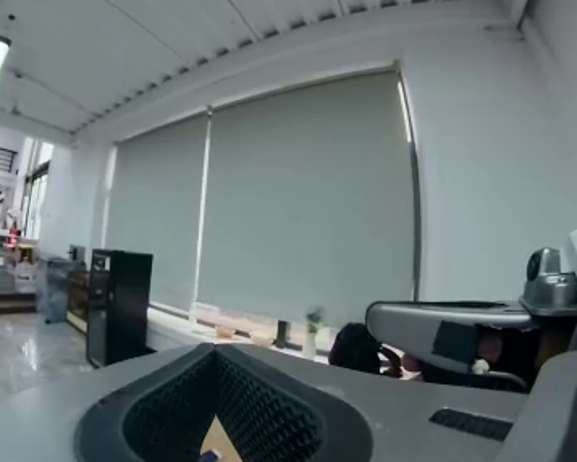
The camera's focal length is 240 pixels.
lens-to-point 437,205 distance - 5.1 ft
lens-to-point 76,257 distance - 7.9 ft
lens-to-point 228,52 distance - 6.1 ft
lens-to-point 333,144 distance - 6.0 ft
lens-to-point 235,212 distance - 6.6 ft
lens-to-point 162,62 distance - 5.9 ft
